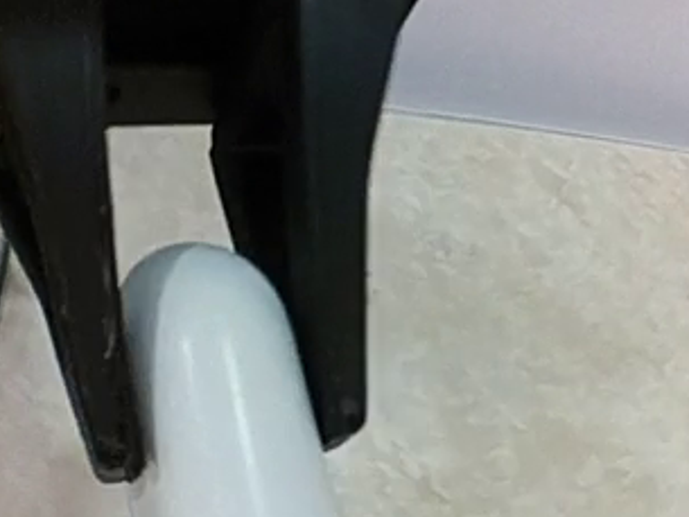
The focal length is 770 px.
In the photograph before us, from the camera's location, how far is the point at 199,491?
0.085 meters

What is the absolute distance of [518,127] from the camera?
64.6 centimetres

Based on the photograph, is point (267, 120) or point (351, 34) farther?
point (267, 120)

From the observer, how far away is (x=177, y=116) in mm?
149

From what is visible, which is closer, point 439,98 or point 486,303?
point 486,303

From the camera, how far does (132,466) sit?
0.289 feet

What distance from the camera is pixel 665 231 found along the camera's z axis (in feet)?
1.985

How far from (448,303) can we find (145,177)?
0.230m

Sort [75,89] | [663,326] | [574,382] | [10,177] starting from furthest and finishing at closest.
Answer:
1. [663,326]
2. [574,382]
3. [10,177]
4. [75,89]

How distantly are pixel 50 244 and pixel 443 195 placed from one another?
508 mm

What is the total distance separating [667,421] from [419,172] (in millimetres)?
262

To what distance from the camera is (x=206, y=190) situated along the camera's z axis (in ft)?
1.762

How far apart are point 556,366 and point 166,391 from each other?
1.464 ft

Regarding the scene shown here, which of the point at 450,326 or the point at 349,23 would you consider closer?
the point at 349,23

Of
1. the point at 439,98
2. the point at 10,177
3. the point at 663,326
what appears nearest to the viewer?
the point at 10,177

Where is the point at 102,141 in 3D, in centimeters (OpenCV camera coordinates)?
(-2.9, -1.4, 8.8)

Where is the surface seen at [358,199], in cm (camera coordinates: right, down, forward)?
(0.2, -0.8, 9.9)

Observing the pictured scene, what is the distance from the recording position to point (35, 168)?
0.278 ft

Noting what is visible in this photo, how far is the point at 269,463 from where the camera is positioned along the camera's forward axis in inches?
3.40

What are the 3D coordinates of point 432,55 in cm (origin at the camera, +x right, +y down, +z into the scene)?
(7.2, -17.3, 64.0)

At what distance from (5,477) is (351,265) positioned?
0.366 metres

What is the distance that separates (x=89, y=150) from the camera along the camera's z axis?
0.286ft

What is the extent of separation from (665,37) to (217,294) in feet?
2.119
